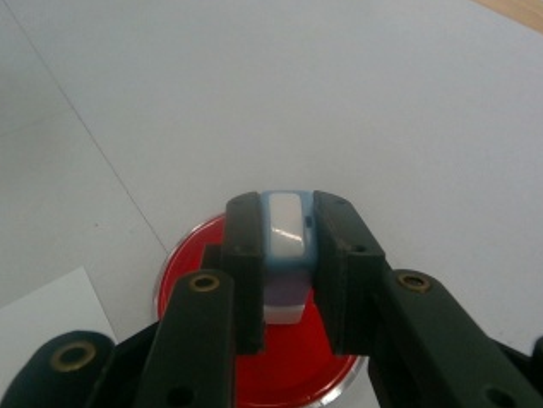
**Question:** The spot at <487, 324> vs the spot at <399, 271>, which is nearer the lens? Use a full sentence.
**Answer:** Comparing the spot at <487, 324> with the spot at <399, 271>, the nearer to the camera is the spot at <399, 271>.

**Question:** Quick one: the spot at <343, 201> nearer the lens than the spot at <4, 294>? Answer yes or no.
**Answer:** yes

**Question:** Of the spot at <69, 120> and the spot at <468, 252>, which one is farther from the camera? Use a full sentence.
**Answer:** Between the spot at <468, 252> and the spot at <69, 120>, the more distant from the lens is the spot at <69, 120>.

